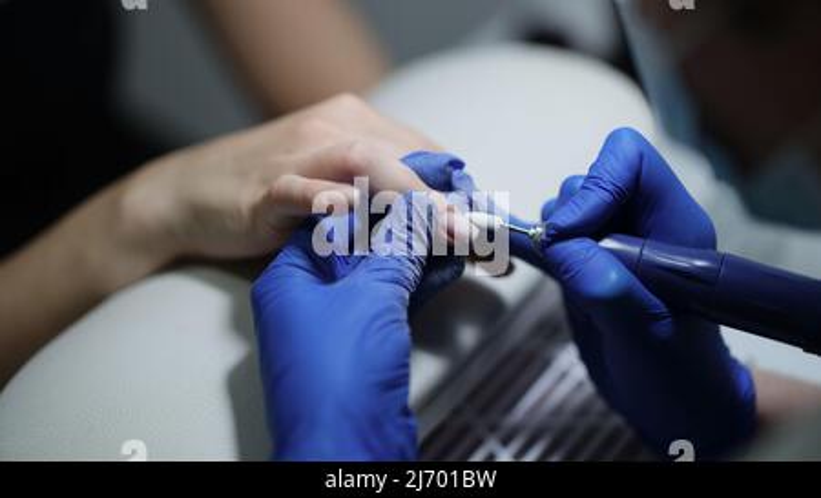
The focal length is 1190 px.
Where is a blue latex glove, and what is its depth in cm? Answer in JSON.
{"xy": [628, 316], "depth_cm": 46.0}
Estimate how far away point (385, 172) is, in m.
0.487
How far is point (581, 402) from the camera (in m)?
0.552
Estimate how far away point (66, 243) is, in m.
0.586
